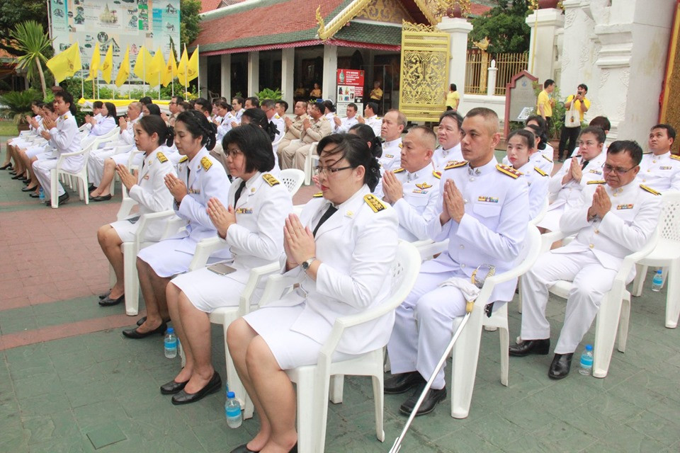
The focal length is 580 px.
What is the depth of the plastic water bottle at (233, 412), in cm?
267.6
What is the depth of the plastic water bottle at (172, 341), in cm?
335.5
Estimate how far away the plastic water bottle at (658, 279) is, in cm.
473.4
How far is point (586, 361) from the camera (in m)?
3.311
